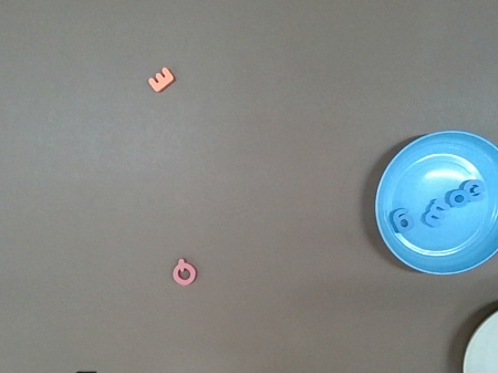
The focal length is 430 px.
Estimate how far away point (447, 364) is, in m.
0.64
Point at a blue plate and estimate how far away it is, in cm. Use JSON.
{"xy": [483, 163], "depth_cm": 58.8}
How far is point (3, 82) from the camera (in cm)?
59.5
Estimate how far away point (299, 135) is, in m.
0.60
